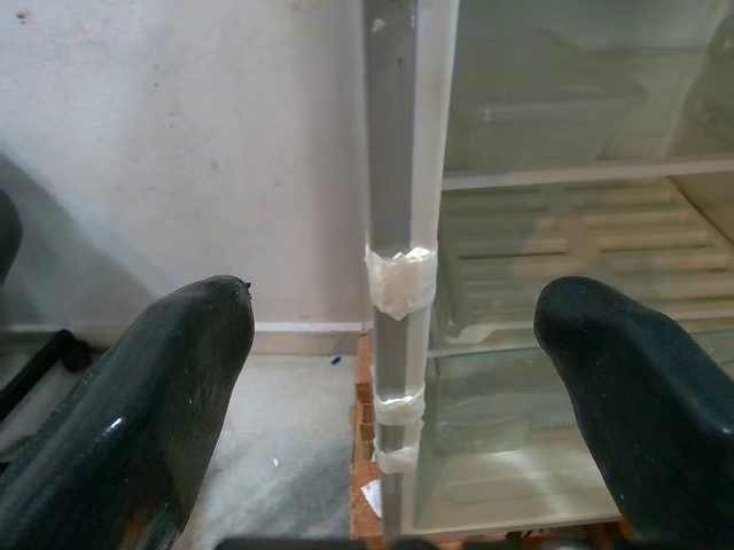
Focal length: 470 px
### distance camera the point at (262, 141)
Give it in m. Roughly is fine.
0.66

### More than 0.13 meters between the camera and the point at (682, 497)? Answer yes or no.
No

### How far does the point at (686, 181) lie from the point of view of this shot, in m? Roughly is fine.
0.54

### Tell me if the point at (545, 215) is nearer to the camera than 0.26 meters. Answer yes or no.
No

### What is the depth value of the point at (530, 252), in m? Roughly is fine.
0.46

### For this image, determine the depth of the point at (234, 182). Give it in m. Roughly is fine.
0.70

